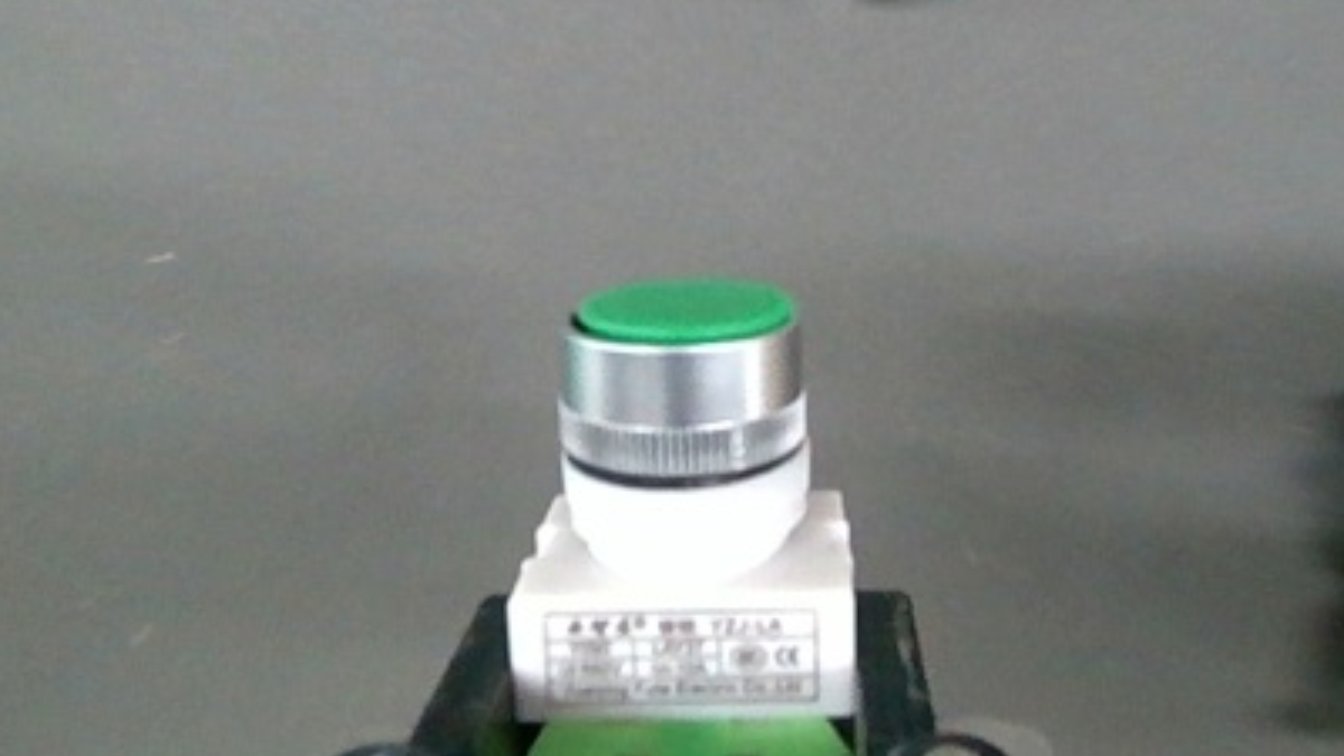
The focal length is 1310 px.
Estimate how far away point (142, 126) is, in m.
0.258
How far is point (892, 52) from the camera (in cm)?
24.9
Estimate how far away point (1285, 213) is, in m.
0.253
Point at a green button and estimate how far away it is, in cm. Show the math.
Pixel: (653, 310)
Edge pixels: (576, 312), (794, 312)
Apparent size = 794 - 576 = 218 px
Actual size ≈ 2.5 cm
Distance = focal length * actual size / apparent size = 1310 * 2.5 / 218 = 15.0 cm
